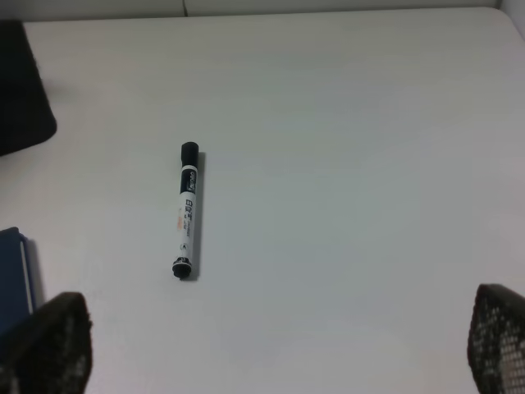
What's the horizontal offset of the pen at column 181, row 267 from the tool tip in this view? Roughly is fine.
7 cm left
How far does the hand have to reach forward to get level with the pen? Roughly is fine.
25 cm
